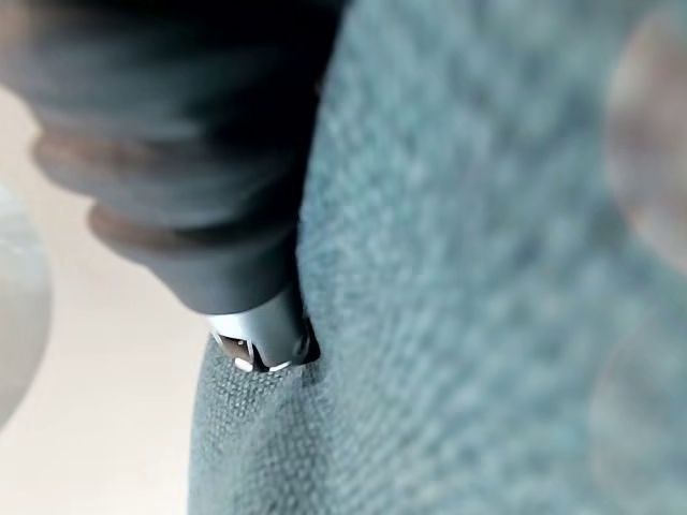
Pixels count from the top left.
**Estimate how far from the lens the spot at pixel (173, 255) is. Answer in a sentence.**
The range from the camera to the spot at pixel (173, 255) is 3 in.

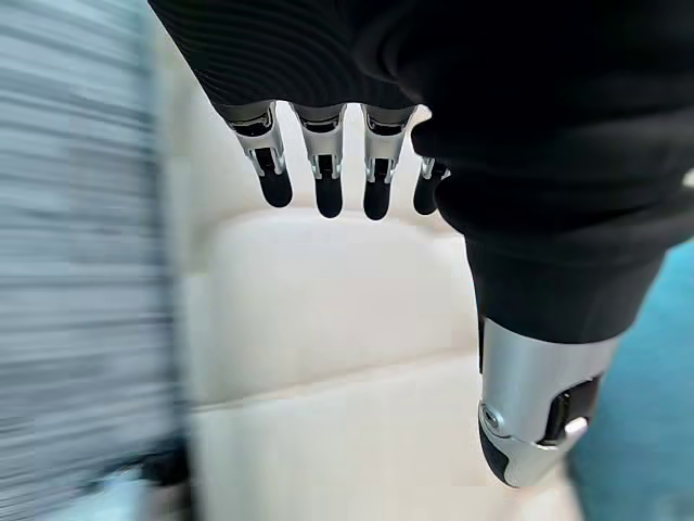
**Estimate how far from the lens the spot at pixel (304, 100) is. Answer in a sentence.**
The range from the camera to the spot at pixel (304, 100) is 4 in.

